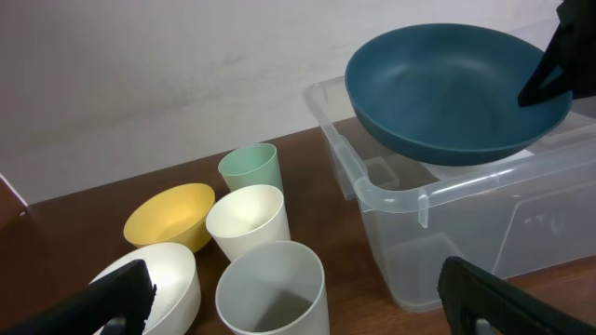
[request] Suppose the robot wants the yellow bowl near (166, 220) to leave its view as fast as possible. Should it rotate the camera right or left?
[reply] right
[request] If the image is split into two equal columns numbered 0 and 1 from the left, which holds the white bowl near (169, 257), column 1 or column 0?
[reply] column 0
